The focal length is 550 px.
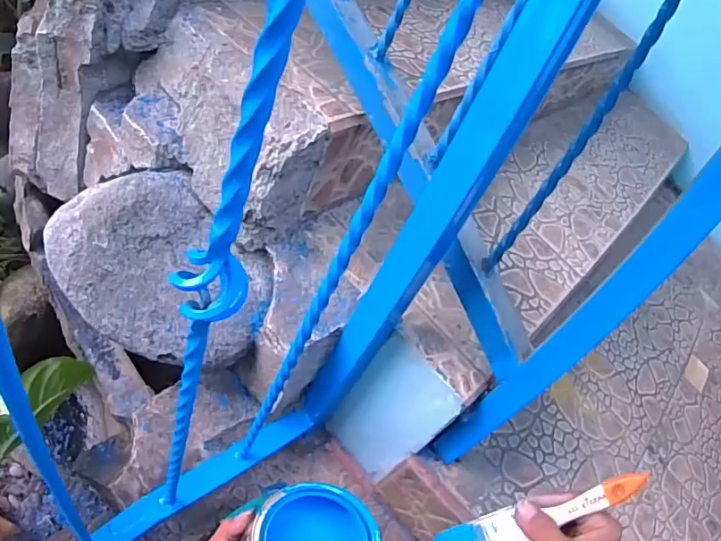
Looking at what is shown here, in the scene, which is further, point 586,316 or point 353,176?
point 353,176

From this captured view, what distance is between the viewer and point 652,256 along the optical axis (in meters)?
0.427

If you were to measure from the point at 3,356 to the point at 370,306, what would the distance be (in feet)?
1.419

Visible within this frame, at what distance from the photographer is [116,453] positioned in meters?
0.776

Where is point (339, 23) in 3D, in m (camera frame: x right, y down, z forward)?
(-0.021, -0.264, 0.550)

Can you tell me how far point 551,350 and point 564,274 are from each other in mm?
324

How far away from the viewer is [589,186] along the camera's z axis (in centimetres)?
104.9

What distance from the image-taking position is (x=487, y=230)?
2.695 ft

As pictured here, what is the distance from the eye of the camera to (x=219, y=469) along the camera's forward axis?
68.7 centimetres

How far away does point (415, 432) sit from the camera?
0.691m

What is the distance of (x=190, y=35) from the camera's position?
0.645 m

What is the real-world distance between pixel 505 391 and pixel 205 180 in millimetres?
431

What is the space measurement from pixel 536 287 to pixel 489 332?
0.751 feet

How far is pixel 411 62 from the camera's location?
0.762m

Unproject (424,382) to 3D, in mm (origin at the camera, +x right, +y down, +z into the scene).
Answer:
(76, 132, 638)

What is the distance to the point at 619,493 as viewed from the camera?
1.285ft

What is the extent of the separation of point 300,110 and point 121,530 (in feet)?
1.863

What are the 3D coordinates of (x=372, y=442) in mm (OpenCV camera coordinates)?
(18, 250, 772)

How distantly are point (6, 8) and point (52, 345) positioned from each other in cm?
78.3
